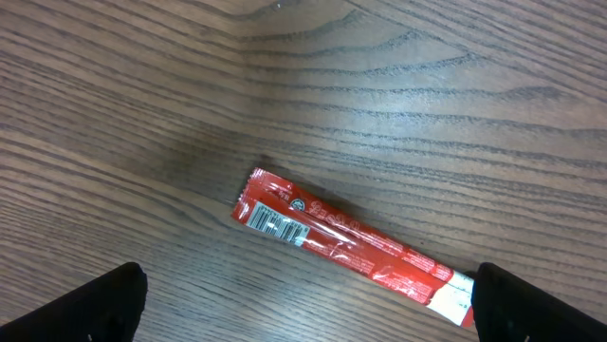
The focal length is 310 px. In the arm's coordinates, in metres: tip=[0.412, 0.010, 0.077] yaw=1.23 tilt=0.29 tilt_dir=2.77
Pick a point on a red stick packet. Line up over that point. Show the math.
Red stick packet: at (264, 213)
Where the gripper would land: (301, 211)
Gap right in the picture ~ -0.021 m
Gap up in the picture ~ -0.001 m
Picture right, in the arm's axes = (cos(yaw), sin(yaw)) = (cos(1.23), sin(1.23)) = (0.334, 0.942)
Picture up, in the arm's axes = (-sin(yaw), cos(yaw)) = (-0.942, 0.334)
Move = gap right * picture right + gap up * picture up = -0.021 * (0.334, 0.942) + (-0.001) * (-0.942, 0.334) = (-0.006, -0.020) m
Goal = tip + move = (0.412, 0.010) + (-0.006, -0.020) = (0.406, -0.010) m
Length of the move = sqrt((-0.006)**2 + (-0.020)**2) = 0.021 m
Already lined up (within 0.02 m)? 0.021 >= 0.02, so no
